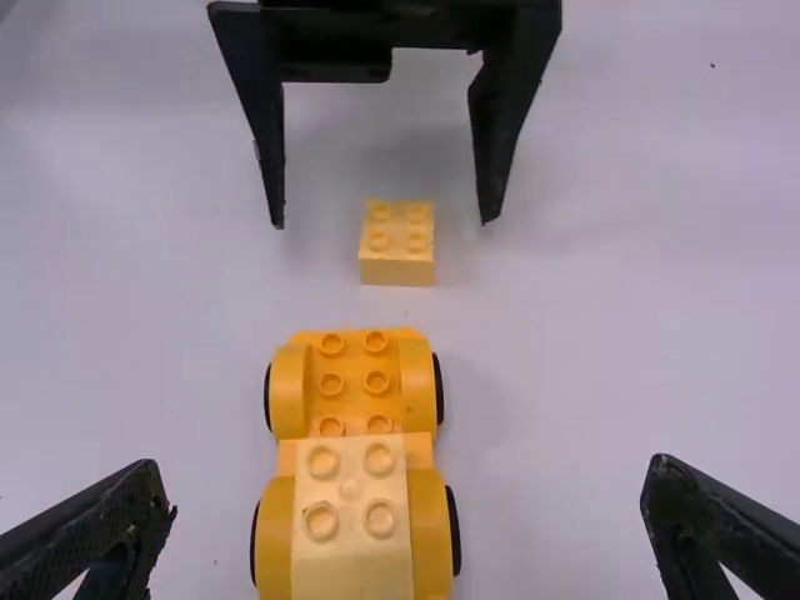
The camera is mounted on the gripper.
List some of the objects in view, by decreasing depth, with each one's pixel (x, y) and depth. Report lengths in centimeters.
1. yellow toy brick: [396, 246], 20.9 cm
2. yellow toy brick: [351, 526], 13.0 cm

